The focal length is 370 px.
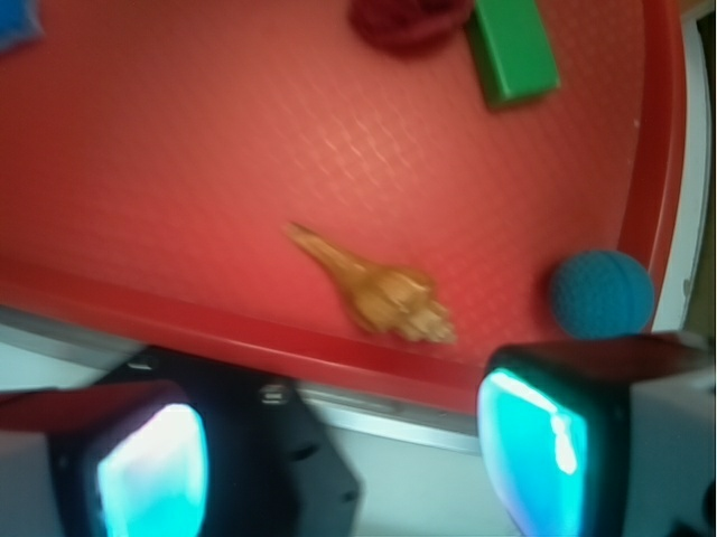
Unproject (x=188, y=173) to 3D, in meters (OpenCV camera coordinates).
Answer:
(-0.069, -0.045, 0.166)

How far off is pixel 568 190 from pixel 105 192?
0.216m

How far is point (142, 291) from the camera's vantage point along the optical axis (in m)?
0.167

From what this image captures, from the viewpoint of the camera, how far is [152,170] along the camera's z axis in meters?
0.165

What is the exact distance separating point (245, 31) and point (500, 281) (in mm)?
165

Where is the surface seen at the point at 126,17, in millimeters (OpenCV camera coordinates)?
(-101, -121, 161)

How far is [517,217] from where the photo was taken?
0.170 metres

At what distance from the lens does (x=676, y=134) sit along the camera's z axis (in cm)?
15.7

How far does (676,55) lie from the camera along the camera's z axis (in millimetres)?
158

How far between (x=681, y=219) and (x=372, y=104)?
0.175m

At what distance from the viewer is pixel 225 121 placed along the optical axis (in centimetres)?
16.5

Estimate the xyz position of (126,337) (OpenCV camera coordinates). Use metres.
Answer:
(-0.100, 0.029, 0.167)

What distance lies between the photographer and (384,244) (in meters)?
0.170

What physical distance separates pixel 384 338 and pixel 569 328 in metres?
0.080

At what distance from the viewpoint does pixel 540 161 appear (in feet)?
0.555

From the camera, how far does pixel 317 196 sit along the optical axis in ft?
0.551

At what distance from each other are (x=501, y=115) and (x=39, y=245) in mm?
225

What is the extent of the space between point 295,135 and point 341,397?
0.122 metres
